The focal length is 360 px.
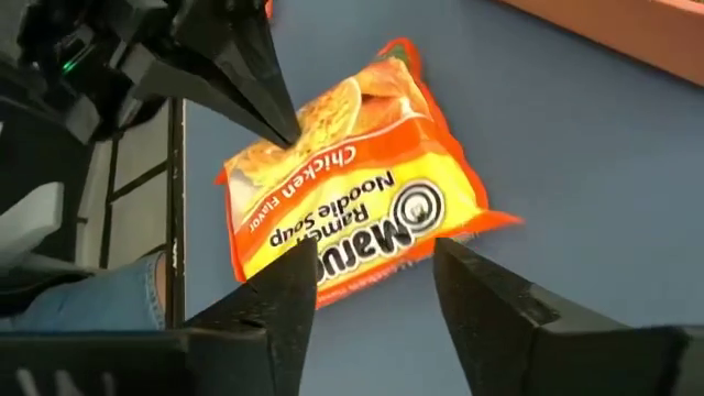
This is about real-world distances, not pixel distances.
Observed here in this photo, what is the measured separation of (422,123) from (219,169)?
17.0 centimetres

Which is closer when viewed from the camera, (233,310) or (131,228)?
(233,310)

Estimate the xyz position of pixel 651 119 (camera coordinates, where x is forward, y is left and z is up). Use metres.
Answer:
(0.141, -0.120, 0.030)

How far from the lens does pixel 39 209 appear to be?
2.057ft

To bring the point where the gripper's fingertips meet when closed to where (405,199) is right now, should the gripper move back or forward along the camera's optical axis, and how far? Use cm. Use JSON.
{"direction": "forward", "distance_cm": 4.3}

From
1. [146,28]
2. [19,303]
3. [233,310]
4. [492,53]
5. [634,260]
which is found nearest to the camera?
[233,310]

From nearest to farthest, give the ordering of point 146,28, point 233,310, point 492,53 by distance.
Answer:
point 233,310 → point 146,28 → point 492,53

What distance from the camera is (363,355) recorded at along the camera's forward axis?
17.2 centimetres

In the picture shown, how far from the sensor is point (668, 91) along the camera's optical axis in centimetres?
14.1

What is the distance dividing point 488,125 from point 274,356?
0.499 feet

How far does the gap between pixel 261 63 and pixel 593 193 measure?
160 millimetres

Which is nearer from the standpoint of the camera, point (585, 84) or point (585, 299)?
point (585, 299)

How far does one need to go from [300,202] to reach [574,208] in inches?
4.67

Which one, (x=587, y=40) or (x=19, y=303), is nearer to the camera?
(x=587, y=40)

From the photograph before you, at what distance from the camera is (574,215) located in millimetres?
145

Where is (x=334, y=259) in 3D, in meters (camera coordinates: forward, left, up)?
(0.159, 0.006, -0.028)

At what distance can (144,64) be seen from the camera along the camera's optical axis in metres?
0.162

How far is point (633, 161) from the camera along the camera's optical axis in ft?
0.461

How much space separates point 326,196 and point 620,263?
0.120 metres

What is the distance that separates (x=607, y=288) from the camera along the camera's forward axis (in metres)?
0.133

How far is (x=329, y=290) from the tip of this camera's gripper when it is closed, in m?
0.057

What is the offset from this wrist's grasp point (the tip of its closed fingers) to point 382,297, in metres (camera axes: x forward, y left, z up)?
(0.067, -0.006, -0.031)

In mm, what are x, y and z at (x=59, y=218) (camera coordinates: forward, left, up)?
(614, 498, -39)

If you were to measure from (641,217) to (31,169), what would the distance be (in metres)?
2.404

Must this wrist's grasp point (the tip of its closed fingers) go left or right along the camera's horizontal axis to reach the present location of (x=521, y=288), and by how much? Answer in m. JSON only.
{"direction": "right", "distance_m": 0.025}

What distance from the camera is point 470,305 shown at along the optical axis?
0.276 feet

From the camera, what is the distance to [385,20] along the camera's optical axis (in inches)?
9.05
